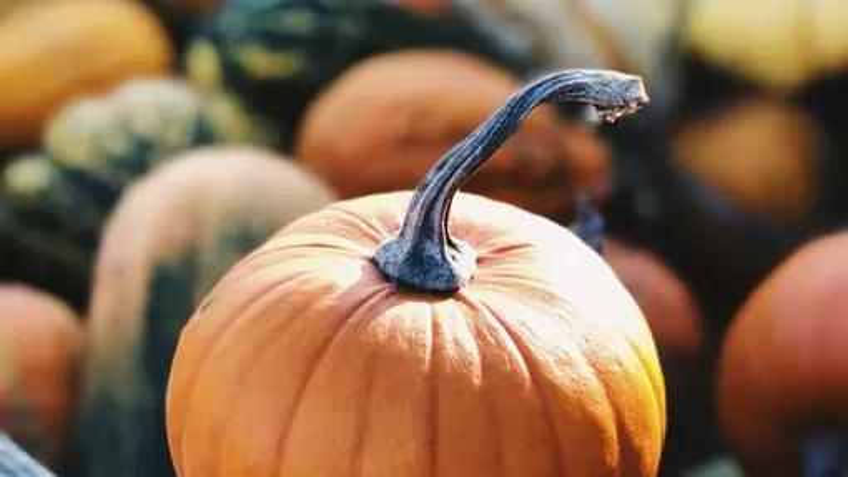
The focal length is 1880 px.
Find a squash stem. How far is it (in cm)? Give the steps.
Position in the image: (444, 180)
Edge pixels: (384, 276), (604, 70)
Apparent span = √((604 - 384)² + (276 - 70)²) = 301 px
Real span ≈ 12.3 cm
Distance from the camera = focal length · real span / apparent span = 1880 · 12.3 / 301 = 76.8 cm
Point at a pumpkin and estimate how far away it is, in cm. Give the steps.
Position in the image: (431, 120)
Edge pixels: (308, 110), (607, 163)
Apparent span = √((607 - 308)² + (163 - 110)²) = 304 px
Real span ≈ 17.9 cm
Distance from the camera = focal length · real span / apparent span = 1880 · 17.9 / 304 = 110.7 cm
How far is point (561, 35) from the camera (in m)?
1.189
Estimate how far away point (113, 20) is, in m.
1.341
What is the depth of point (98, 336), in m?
1.015
